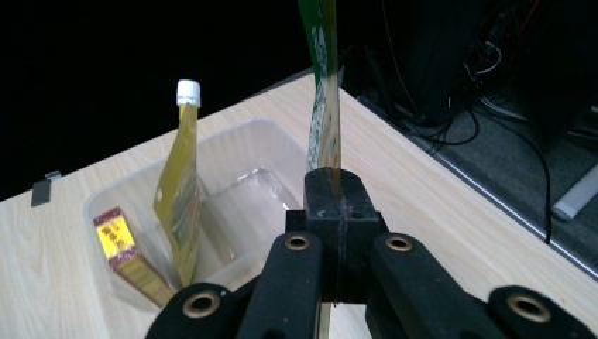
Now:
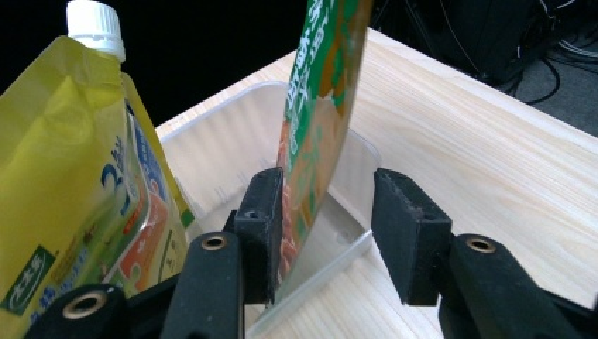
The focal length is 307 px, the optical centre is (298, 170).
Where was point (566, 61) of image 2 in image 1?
[484, 114]
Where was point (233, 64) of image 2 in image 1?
[216, 83]
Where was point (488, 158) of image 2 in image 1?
[390, 179]
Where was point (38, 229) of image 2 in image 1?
[183, 181]
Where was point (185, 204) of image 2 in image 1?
[196, 189]
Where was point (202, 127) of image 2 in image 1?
[216, 141]
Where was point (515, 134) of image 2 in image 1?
[408, 166]
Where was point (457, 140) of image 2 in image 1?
[374, 166]
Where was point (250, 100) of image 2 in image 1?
[247, 128]
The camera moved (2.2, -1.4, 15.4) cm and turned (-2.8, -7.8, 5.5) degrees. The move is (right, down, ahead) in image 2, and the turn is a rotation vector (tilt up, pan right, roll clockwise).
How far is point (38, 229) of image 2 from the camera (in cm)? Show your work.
Same point in image 1: (183, 181)
Lens distortion: small
Without the rotation = (183, 181) rotated by (2.8, 7.8, -5.5) degrees = (229, 174)
Shift in x = 229 - 38 = 191 px
Pixels from centre = 229 - 298 = -69 px
Depth = (focal length * move right - pixels from centre * move ahead) / shift = (307 * 2.2 - (-69) * 15.4) / 191 = (675.4 - (-1062.6)) / 191 = 1738 / 191 = 9.1 cm
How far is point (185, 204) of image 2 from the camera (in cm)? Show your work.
Same point in image 1: (196, 189)
Lens distortion: small
Without the rotation = (196, 189) rotated by (2.8, 7.8, -5.5) degrees = (242, 181)
Shift in x = 242 - 185 = 57 px
Pixels from centre = 242 - 298 = -56 px
Depth = (focal length * move right - pixels from centre * move ahead) / shift = (307 * 2.2 - (-56) * 15.4) / 57 = (675.4 - (-862.4)) / 57 = 1537.8 / 57 = 27.0 cm
